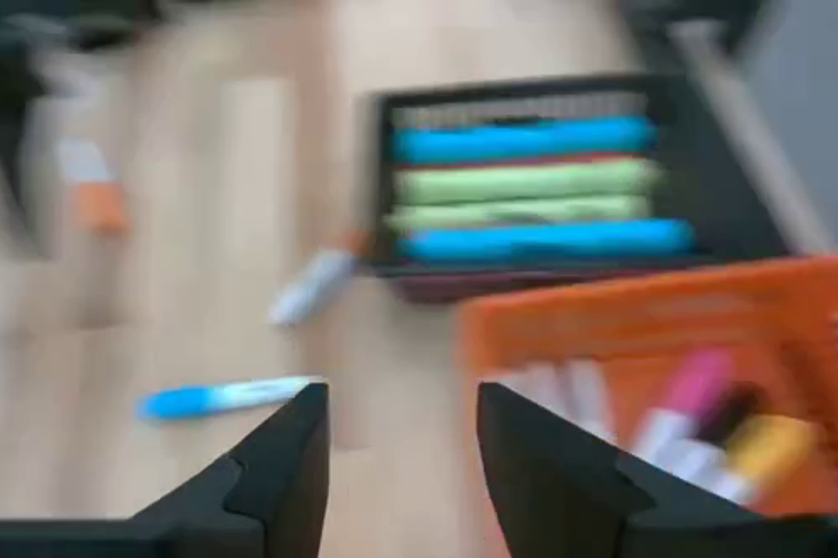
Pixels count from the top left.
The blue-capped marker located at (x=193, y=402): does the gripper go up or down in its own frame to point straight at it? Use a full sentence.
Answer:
To aim directly at the blue-capped marker located at (x=193, y=402), the end effector must shift, in its own frame, down.
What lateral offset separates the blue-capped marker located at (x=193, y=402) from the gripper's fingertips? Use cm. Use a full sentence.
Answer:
The left-right offset of the blue-capped marker located at (x=193, y=402) with respect to the end effector is 8.7 centimeters left.
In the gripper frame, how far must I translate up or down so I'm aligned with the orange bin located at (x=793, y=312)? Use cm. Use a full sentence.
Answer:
The TCP, moving up or down in the tool frame to center on the orange bin located at (x=793, y=312), needs to go 2.6 centimeters down.
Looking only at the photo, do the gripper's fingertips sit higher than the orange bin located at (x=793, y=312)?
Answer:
No.
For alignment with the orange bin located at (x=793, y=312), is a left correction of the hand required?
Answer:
No.
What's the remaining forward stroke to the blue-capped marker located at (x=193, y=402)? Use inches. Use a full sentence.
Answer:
The forward distance from the fingertips along the gripper's axis to the blue-capped marker located at (x=193, y=402) is 5.4 inches.
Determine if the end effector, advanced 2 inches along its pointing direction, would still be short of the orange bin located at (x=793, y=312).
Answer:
Yes.
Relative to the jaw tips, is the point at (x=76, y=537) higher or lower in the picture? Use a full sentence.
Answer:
In the picture, the point at (x=76, y=537) appears lower than the jaw tips.
